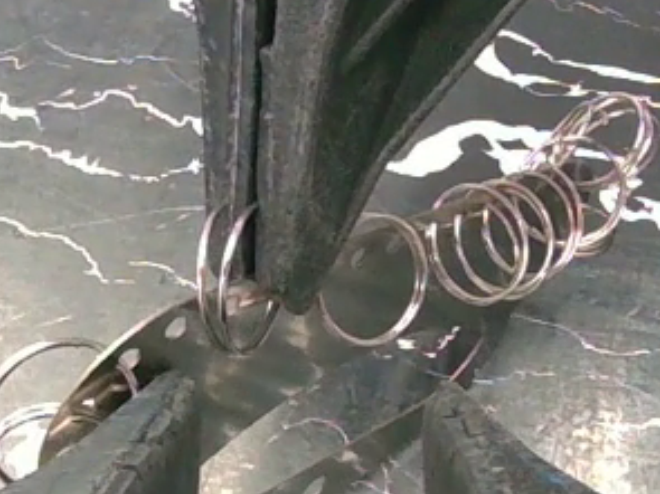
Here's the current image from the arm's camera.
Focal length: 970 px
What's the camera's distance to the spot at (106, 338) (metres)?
0.260
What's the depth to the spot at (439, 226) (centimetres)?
27.3
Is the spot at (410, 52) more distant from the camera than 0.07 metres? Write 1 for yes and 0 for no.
1
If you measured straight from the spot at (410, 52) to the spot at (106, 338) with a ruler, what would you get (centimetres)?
13.9
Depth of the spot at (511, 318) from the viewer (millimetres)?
264
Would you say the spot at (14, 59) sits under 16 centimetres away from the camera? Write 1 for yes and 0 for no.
0
